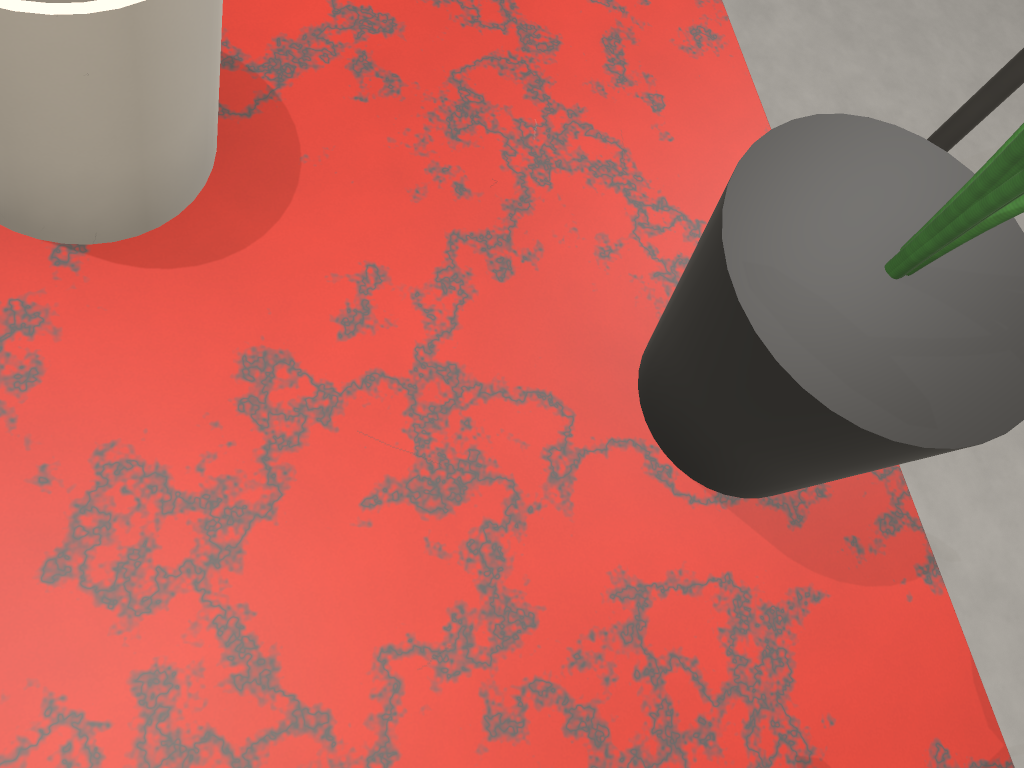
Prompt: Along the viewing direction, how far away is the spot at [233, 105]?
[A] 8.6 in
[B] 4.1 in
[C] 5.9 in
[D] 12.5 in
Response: [D] 12.5 in

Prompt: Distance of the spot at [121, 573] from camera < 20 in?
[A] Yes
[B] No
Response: [A] Yes

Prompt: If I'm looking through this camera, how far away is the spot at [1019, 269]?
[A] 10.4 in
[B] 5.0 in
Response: [A] 10.4 in

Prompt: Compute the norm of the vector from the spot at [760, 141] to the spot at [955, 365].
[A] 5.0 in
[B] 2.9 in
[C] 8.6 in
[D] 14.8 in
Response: [B] 2.9 in

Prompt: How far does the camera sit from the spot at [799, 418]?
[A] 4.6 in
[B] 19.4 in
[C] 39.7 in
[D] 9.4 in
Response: [D] 9.4 in

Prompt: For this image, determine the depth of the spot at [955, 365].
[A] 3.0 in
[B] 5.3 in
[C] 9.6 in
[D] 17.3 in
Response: [C] 9.6 in

